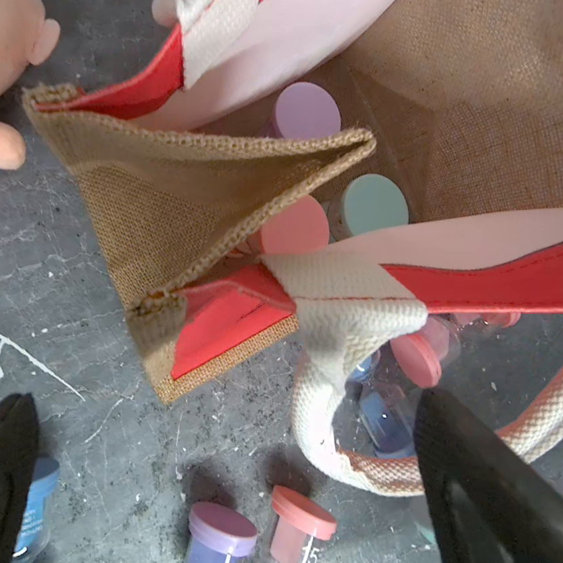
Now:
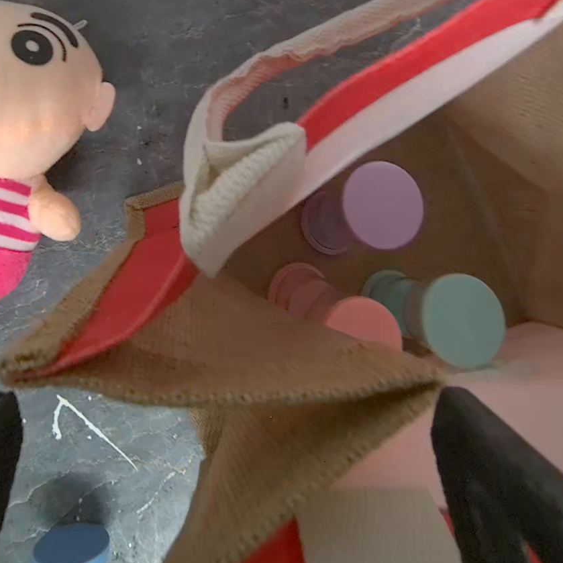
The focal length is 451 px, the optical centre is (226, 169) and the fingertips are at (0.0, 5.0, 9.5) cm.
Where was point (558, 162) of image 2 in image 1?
[440, 84]
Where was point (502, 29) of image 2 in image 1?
out of view
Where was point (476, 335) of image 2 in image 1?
[387, 216]
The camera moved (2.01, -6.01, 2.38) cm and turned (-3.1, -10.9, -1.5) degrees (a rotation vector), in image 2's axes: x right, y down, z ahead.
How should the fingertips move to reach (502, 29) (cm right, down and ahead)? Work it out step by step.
In image 1: out of view, so can't triangulate
Depth ≈ 12.5 cm
Right of the camera ≈ 7.7 cm
Down from the camera ≈ -3.6 cm
Offset = (right, down, depth) - fingertips = (7.7, -3.6, 12.5) - (0.0, 5.0, 9.5) = (7.7, -8.6, 3.0) cm
Between the fingers? no
